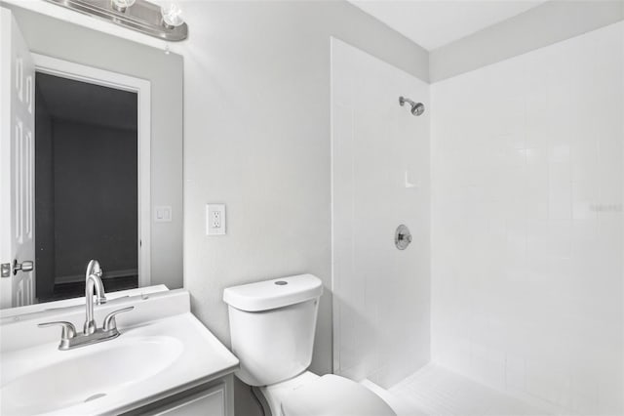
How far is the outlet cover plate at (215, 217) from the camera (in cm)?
126.5
